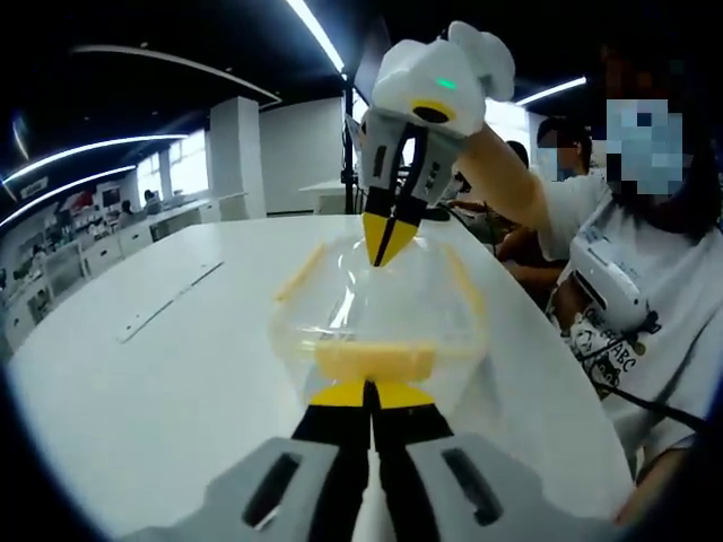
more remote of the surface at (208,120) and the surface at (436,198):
surface at (208,120)
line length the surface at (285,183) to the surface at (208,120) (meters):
2.47
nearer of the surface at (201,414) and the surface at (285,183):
surface at (201,414)
